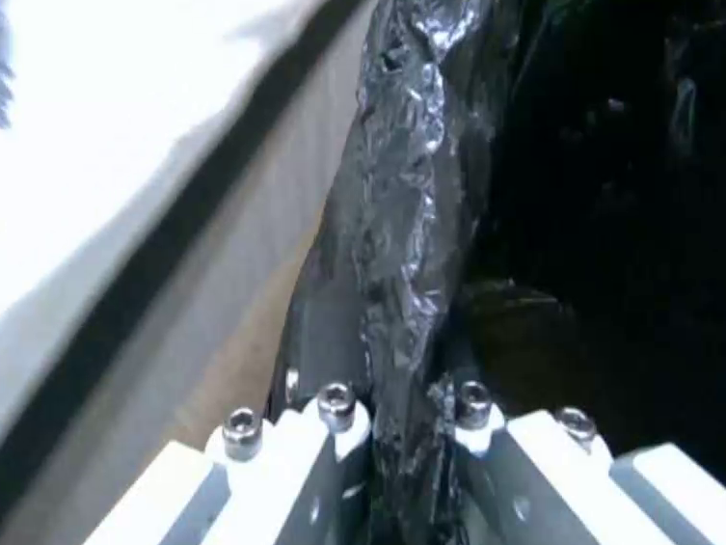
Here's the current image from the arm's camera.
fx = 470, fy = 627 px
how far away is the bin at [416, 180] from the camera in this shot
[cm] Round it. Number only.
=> 10
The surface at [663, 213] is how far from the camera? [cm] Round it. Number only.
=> 21
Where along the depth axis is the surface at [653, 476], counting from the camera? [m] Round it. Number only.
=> 0.08
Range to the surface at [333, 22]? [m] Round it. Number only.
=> 0.46
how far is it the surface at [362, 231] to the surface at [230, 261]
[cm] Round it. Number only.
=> 40
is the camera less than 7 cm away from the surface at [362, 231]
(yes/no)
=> No.
